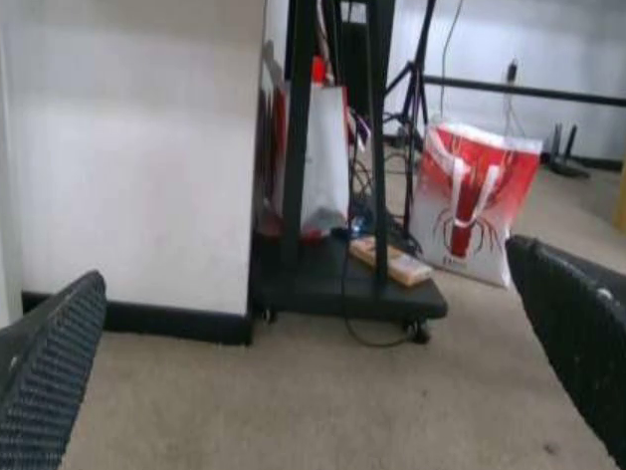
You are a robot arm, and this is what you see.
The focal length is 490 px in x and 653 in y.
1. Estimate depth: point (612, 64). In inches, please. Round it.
120 inches
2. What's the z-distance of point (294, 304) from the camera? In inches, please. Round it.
39 inches
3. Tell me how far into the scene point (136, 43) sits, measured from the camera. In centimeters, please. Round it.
79 centimeters
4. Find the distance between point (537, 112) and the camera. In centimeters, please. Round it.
302 centimeters
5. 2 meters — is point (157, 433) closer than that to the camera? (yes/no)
Yes
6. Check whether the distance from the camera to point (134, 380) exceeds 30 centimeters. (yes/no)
Yes
